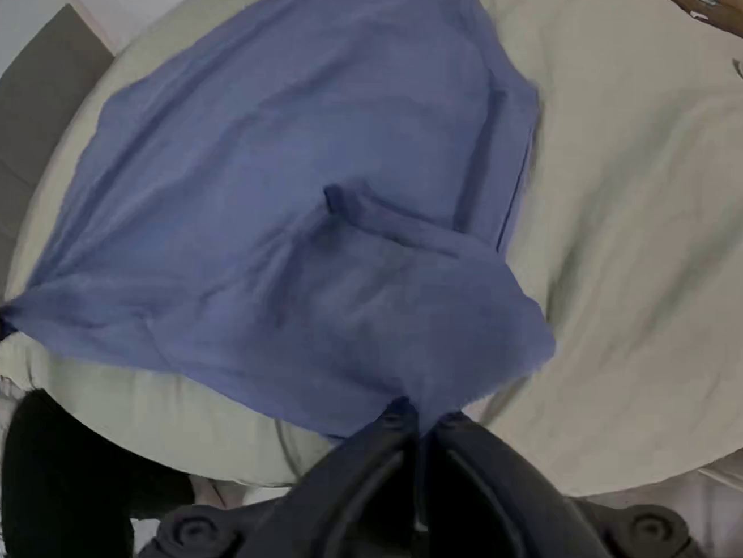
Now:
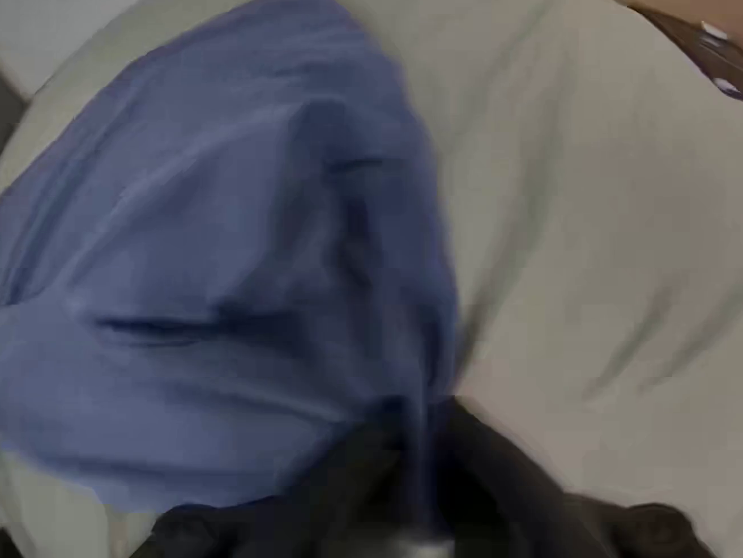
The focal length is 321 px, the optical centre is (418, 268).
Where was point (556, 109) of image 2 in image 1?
[571, 10]
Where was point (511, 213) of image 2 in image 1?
[545, 36]
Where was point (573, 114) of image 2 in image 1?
[581, 12]
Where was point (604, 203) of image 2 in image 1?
[595, 40]
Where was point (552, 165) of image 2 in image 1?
[567, 26]
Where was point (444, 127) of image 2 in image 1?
[513, 11]
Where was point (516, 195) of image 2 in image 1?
[548, 32]
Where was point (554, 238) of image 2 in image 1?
[567, 46]
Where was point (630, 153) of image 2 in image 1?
[614, 29]
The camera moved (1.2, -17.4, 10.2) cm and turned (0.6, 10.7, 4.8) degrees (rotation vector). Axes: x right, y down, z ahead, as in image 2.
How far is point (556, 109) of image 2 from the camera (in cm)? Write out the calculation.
Match in image 1: (571, 10)
Lens distortion: too large to triangulate
Depth ≈ 14.2 cm
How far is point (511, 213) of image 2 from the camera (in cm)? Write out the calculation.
Match in image 1: (545, 36)
Lens distortion: too large to triangulate
Depth ≈ 12.1 cm
